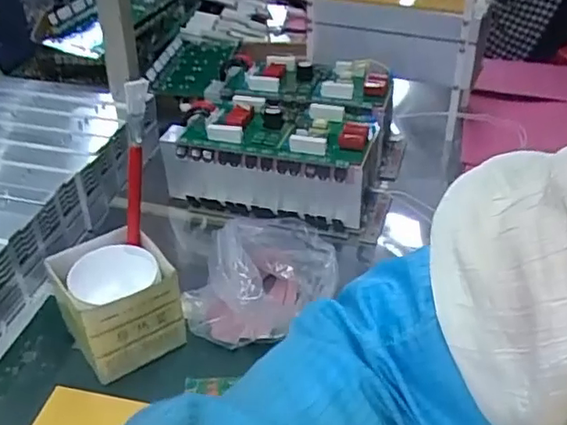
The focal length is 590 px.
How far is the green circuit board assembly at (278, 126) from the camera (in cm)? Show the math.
Endpoints: (160, 138), (387, 138)
True size ≈ 34.9 cm
Size in the image = 387 − 160 = 227 px
Distance = focal length × true size ÷ size in the image = 590 × 34.9 ÷ 227 = 90.7 cm
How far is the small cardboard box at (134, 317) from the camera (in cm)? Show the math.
Endpoints: (92, 238), (151, 361)
True size ≈ 15.2 cm
Size in the image = √((151 − 92)² + (361 − 238)²) = 136 px
Distance = focal length × true size ÷ size in the image = 590 × 15.2 ÷ 136 = 65.9 cm
